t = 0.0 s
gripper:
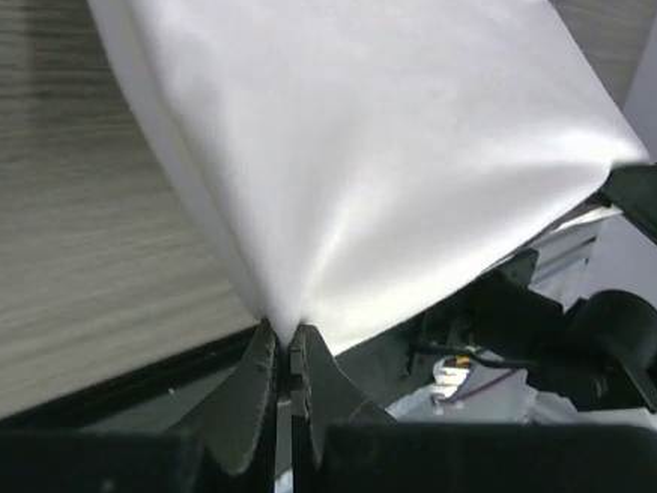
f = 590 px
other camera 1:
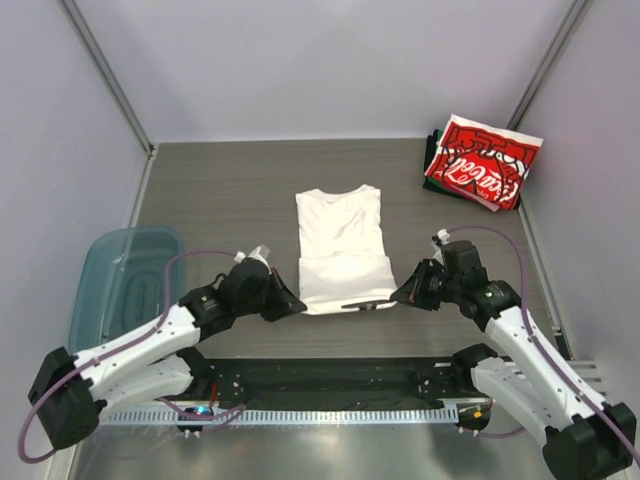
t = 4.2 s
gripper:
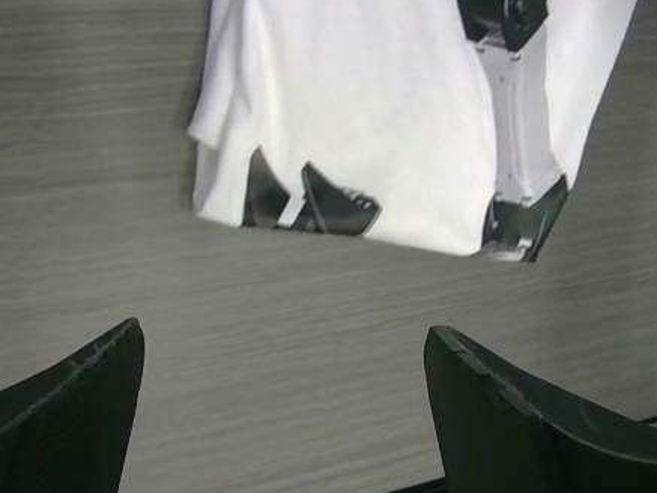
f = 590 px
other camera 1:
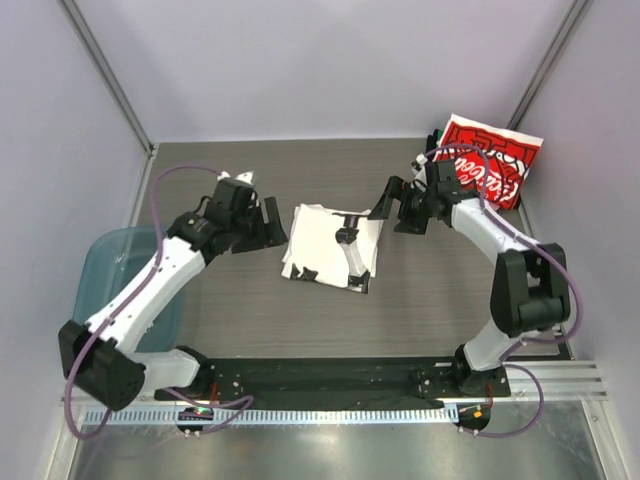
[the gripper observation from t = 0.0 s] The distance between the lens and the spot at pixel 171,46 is 17.0 cm.
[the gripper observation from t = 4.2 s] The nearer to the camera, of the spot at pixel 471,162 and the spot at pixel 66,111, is the spot at pixel 66,111.
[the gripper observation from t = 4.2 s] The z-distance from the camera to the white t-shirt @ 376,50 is 31.0 cm.
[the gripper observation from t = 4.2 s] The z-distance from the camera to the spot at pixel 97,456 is 10.7 cm.
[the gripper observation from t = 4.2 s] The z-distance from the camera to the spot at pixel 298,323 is 34.9 cm.
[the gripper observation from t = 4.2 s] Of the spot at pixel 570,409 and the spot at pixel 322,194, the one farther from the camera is the spot at pixel 322,194.
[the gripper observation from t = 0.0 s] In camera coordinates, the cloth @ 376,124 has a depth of 20.8 cm.
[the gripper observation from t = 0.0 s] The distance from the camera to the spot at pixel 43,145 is 19.2 cm.
